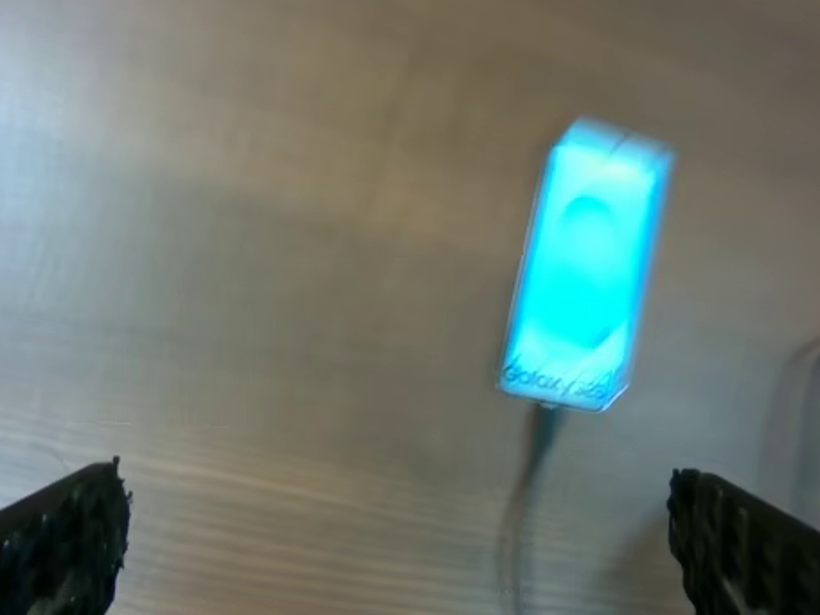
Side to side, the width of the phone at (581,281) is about 2.8 in.
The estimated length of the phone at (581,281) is 6.4 in.
